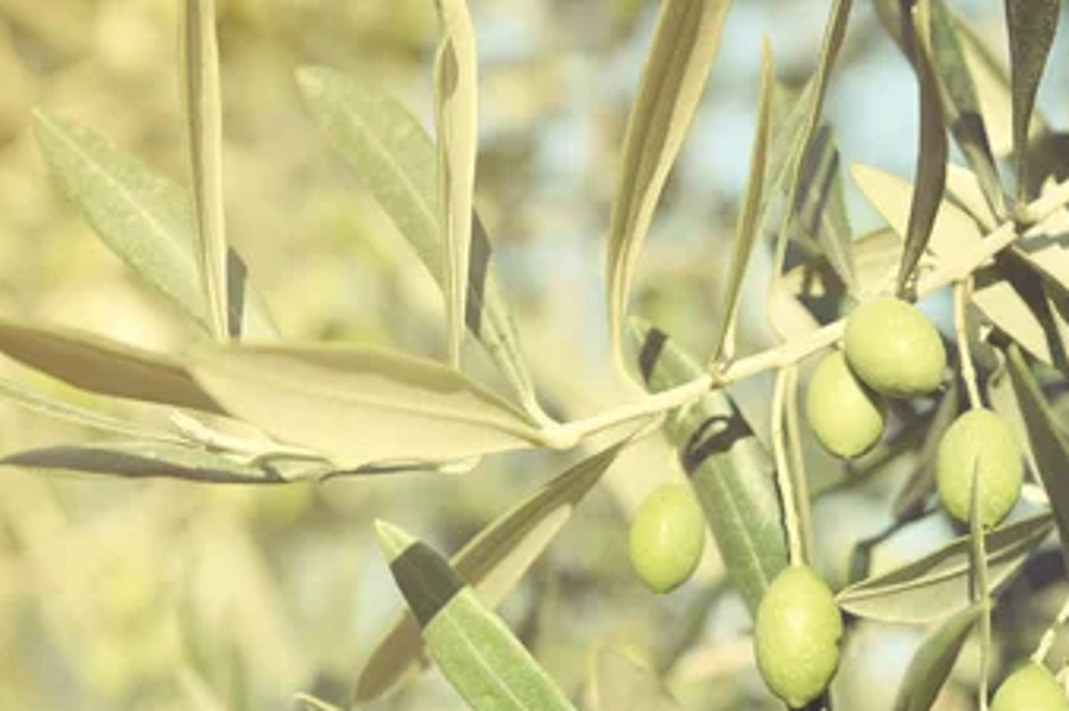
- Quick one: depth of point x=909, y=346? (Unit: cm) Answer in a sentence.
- Point x=909, y=346 has a depth from the camera of 29.6 centimetres.
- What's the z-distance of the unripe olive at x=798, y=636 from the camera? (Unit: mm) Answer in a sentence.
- The camera is separated from the unripe olive at x=798, y=636 by 298 millimetres.
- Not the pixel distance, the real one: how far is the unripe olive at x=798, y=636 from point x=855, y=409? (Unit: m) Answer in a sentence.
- In the real scene, the unripe olive at x=798, y=636 and point x=855, y=409 are separated by 0.035 metres, point to point.
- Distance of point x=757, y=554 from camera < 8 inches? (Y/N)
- N.
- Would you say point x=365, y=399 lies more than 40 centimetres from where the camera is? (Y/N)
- N.
